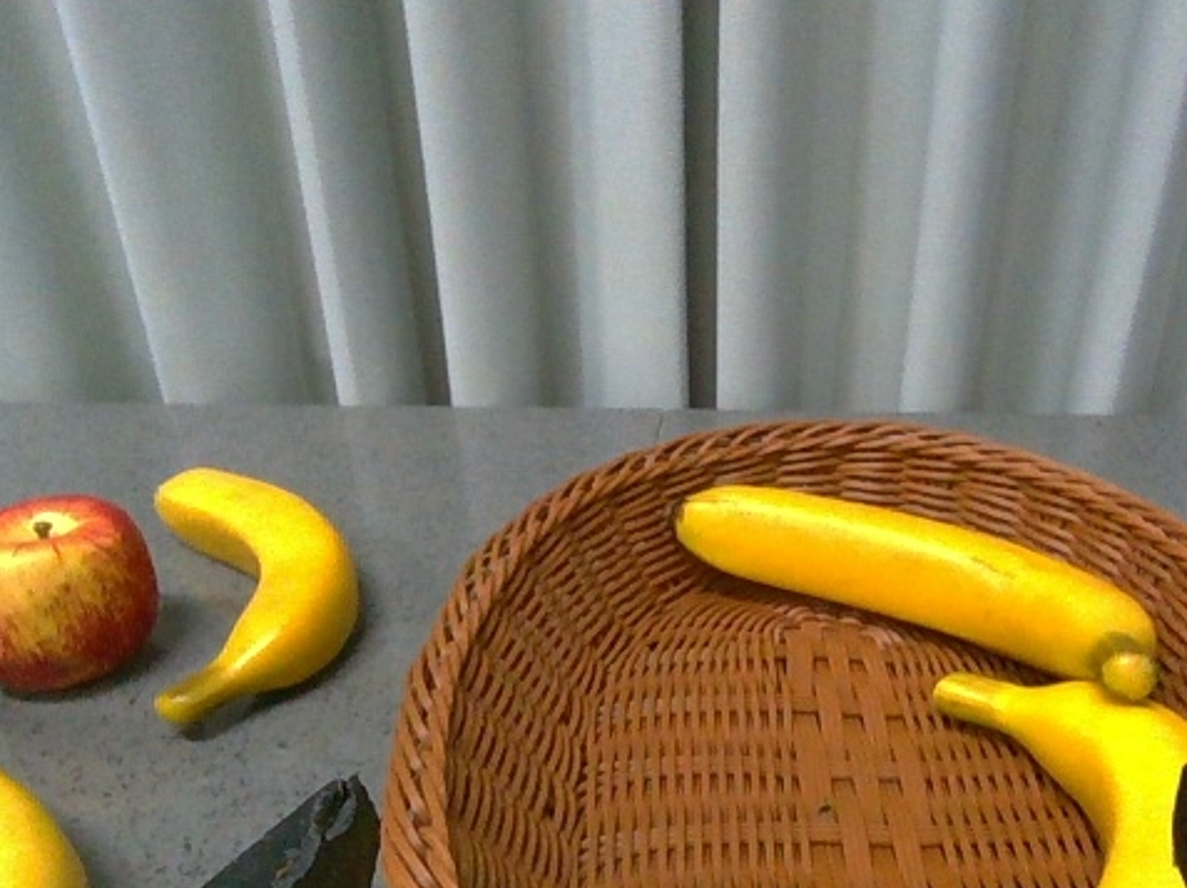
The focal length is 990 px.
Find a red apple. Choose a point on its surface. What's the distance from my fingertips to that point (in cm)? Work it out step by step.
Where the fingertips would meet: pixel (743, 797), depth ≈ 10.0 cm
Red apple: pixel (48, 580), depth ≈ 35.7 cm
Forward = object depth - fingertip depth = 35.7 - 10.0 = 25.7 cm
Right of the fingertips ≈ -23.2 cm
Down from the fingertips ≈ -2.0 cm
Straight-line distance = sqrt(forward^2 + right^2 + down^2) = sqrt(25.7^2 + (-23.2)^2 + (-2.0)^2) = 34.7 cm
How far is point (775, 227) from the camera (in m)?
0.591
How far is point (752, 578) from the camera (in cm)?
39.5
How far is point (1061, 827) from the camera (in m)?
0.302
